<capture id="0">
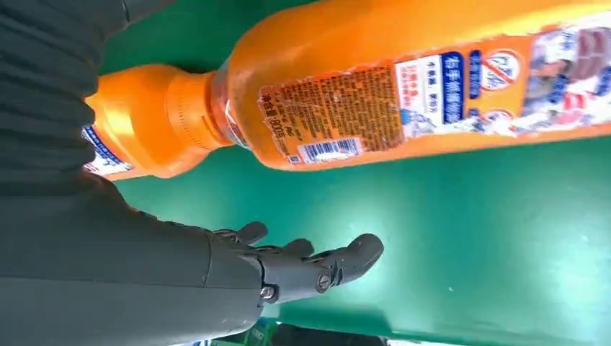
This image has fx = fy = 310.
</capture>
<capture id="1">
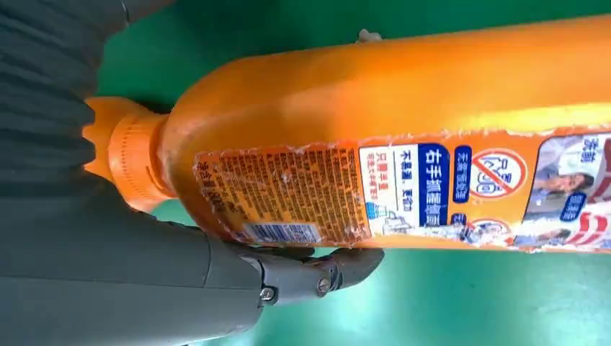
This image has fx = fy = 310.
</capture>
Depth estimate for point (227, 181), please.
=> 0.120 m
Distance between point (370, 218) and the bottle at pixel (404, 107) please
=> 0.042 m
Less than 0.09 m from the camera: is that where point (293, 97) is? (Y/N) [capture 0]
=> N
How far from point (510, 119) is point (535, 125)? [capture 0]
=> 0.011 m
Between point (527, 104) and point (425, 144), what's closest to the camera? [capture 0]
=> point (527, 104)
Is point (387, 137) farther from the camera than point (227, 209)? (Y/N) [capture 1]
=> N
